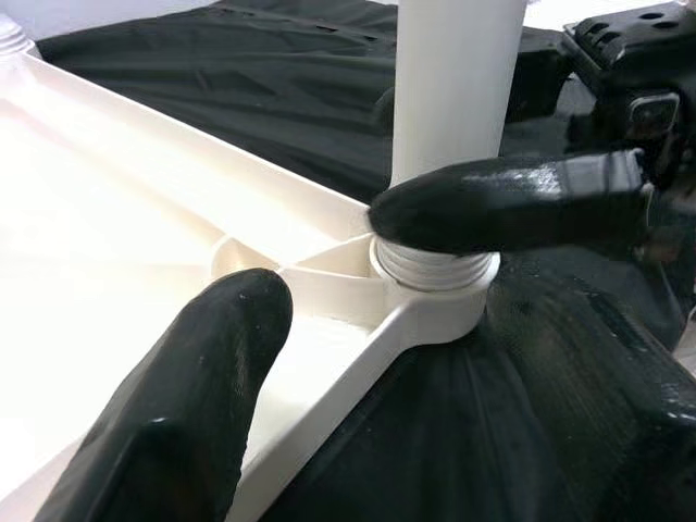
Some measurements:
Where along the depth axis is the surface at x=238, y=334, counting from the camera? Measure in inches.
2.9 inches
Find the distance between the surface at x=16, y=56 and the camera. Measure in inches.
14.5 inches
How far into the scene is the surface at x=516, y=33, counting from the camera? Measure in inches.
5.0 inches
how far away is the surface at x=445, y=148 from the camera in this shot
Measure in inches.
5.5 inches
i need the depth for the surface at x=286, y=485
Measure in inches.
5.9 inches
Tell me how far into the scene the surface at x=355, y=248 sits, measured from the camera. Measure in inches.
7.2 inches
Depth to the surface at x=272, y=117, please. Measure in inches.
14.2 inches
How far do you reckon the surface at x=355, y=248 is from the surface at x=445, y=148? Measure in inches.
2.4 inches
